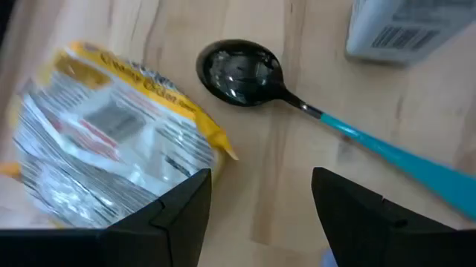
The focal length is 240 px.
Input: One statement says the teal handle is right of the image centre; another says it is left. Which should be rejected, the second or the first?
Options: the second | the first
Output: the second
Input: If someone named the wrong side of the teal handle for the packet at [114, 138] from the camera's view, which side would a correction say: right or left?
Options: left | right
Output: left
